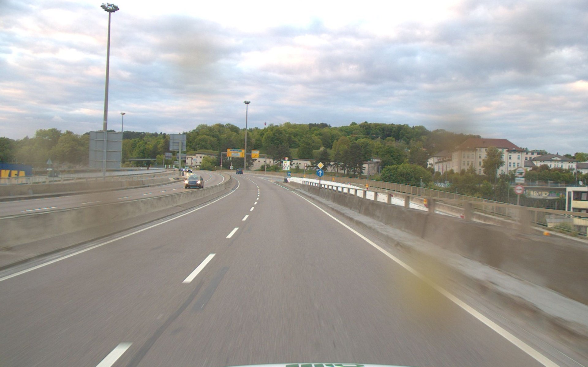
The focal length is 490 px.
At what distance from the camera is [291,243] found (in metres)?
12.2

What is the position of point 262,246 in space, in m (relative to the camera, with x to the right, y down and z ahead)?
(-0.86, 1.48, 11.56)

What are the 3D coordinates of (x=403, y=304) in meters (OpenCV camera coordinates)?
(1.31, 1.47, 6.18)

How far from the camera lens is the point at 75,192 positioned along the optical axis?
3511 cm

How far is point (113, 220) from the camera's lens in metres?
15.8

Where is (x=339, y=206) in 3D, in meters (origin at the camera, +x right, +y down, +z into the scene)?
(2.10, 1.28, 25.65)

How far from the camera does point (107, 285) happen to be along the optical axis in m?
7.25

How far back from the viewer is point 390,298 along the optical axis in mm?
6558

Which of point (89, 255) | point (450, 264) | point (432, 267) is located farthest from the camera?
point (89, 255)

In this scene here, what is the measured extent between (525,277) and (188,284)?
484cm

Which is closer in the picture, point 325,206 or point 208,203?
point 325,206

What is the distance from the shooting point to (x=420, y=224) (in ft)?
41.6

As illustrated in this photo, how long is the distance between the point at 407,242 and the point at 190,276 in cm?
534

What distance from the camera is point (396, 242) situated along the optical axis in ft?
39.9

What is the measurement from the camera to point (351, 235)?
14.0 m

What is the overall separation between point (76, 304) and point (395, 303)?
395cm

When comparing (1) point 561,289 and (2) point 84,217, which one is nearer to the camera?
(1) point 561,289

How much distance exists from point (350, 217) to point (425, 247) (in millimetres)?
9634

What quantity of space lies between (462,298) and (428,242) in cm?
465

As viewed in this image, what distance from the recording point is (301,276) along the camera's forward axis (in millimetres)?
7914

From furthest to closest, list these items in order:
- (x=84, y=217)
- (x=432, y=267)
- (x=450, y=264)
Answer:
(x=84, y=217)
(x=432, y=267)
(x=450, y=264)

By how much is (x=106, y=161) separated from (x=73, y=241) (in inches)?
1598

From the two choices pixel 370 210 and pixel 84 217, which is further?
pixel 370 210
